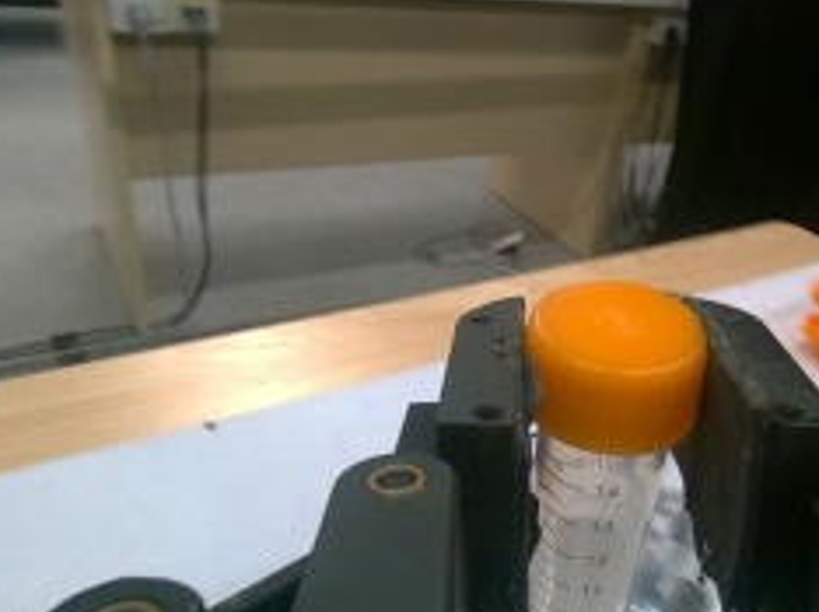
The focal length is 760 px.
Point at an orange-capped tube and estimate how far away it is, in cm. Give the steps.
Position in the image: (614, 337)
Endpoints: (537, 367), (701, 367)
Size in the image = 701 − 537 = 164 px
Physical size ≈ 2.1 cm
Distance = focal length × physical size ÷ size in the image = 760 × 2.1 ÷ 164 = 9.7 cm
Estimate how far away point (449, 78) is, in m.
1.636
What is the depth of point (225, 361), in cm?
44.7
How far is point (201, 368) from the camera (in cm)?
44.0
